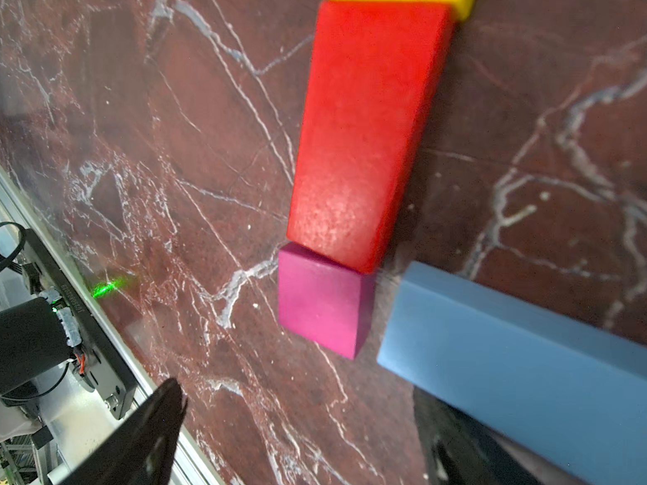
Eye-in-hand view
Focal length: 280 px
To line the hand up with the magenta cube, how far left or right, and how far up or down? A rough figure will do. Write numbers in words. Right by one centimetre / up by three centimetres
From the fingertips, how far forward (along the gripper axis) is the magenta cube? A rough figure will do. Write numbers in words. One centimetre
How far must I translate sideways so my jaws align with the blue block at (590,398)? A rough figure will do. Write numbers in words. Right by six centimetres
